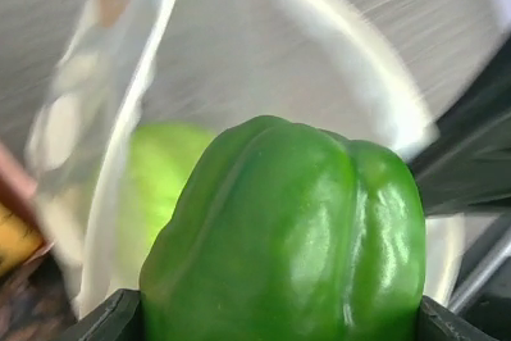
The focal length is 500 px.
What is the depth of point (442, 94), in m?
0.570
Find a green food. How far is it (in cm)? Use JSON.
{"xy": [284, 268], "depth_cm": 10.8}
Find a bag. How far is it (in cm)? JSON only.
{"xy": [205, 28], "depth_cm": 38.8}
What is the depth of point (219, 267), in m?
0.110
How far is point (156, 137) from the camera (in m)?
0.285
